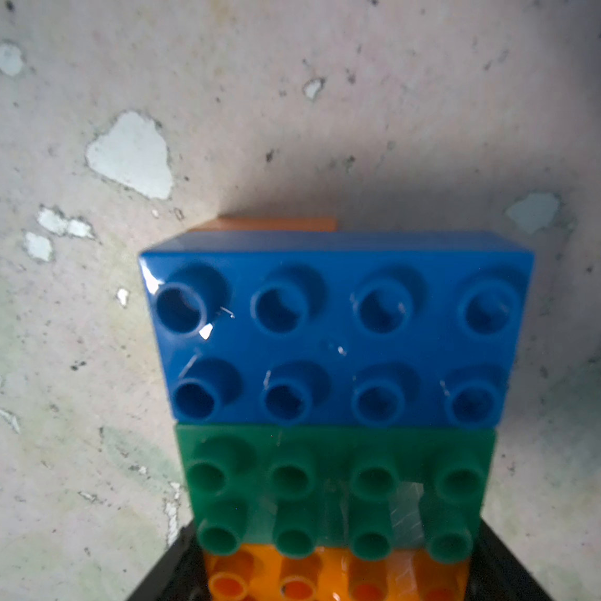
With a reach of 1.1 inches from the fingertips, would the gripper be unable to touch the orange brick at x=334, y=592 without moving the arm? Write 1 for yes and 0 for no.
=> 0
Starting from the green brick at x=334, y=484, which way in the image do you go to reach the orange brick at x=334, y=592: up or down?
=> Down.
